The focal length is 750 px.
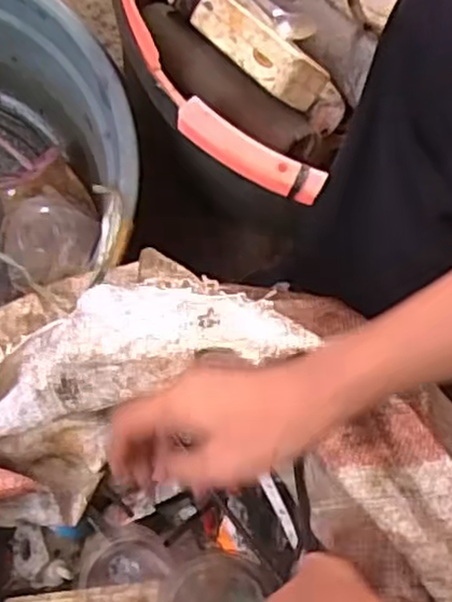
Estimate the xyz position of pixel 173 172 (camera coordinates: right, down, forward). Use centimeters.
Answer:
(-6.0, -14.4, 84.0)

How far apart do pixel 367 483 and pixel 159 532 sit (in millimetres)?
227

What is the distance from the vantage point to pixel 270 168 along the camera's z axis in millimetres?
644

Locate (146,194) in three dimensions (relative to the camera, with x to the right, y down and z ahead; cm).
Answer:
(-9.1, -11.9, 84.3)

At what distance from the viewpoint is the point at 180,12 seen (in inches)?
29.31

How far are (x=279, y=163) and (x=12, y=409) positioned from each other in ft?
0.99

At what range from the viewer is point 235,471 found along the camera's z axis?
0.40 metres

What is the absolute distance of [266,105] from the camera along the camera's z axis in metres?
0.68

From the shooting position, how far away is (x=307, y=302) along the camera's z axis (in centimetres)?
65.0

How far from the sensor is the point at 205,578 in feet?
1.96

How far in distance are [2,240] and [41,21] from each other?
219mm

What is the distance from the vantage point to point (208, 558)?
596 millimetres

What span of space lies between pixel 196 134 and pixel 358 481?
0.31 meters

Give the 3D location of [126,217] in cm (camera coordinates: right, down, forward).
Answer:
(-9.2, -7.6, 68.2)

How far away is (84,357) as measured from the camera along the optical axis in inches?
21.96

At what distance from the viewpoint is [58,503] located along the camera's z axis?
62.6 cm

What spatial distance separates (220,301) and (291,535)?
0.738 feet

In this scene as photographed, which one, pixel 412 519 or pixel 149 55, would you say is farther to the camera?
pixel 149 55

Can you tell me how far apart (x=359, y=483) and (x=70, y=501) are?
26.0cm
